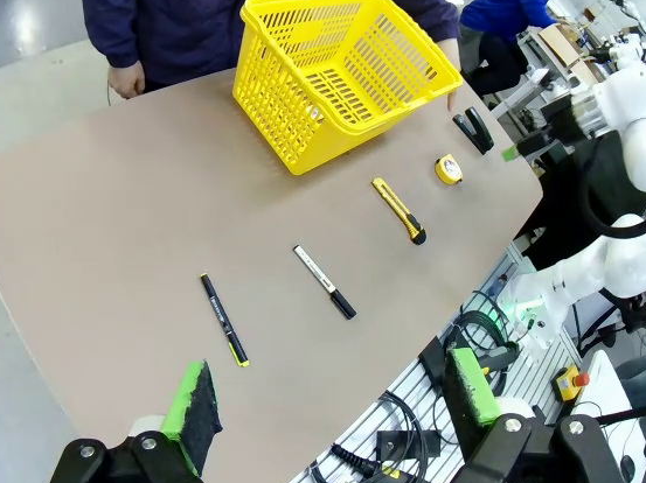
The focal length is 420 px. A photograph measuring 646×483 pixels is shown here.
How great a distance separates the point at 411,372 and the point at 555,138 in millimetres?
533

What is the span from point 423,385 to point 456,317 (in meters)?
0.187

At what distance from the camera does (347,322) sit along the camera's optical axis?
63.0 cm

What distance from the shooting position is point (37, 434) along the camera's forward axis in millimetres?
988

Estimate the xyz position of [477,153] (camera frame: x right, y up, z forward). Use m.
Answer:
(0.379, 0.213, 0.978)

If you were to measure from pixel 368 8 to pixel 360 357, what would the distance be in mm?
631

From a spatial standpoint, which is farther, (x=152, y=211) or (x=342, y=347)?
(x=342, y=347)

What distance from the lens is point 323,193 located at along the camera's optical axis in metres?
0.702

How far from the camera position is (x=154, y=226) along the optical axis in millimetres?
544

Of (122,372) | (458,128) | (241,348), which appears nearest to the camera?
(122,372)

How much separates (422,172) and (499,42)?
1765mm

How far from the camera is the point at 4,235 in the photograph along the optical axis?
436 millimetres

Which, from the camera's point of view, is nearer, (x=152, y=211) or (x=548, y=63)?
(x=152, y=211)

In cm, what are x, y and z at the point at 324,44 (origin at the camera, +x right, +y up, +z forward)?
(0.5, 37.9, 75.8)

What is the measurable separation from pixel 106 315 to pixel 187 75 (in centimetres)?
56.6

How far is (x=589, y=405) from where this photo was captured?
97.2 centimetres

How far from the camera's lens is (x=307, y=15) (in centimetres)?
64.3

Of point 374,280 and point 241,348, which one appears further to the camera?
point 374,280

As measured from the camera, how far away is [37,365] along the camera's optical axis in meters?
0.407

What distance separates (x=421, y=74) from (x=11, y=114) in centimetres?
154.4

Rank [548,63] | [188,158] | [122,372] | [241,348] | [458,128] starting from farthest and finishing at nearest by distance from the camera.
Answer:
[548,63] > [458,128] > [188,158] > [241,348] > [122,372]

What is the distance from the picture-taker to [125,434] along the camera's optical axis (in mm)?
429

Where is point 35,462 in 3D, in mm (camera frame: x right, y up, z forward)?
(-860, -684, 948)
